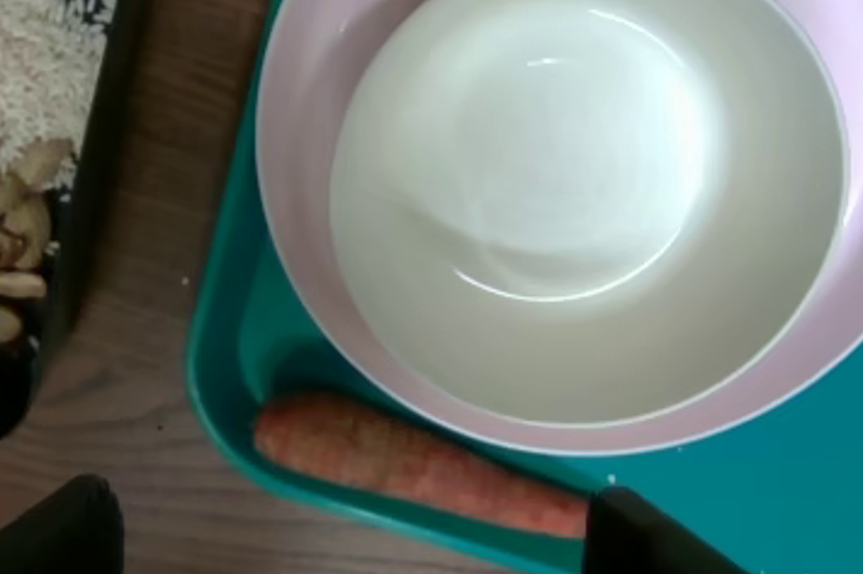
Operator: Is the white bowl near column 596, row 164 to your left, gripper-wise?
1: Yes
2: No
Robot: 2
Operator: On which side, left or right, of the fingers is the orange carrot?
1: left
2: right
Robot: 2
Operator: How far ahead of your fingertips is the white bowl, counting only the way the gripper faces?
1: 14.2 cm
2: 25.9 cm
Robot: 1
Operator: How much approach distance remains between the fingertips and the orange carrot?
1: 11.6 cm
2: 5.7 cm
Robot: 1
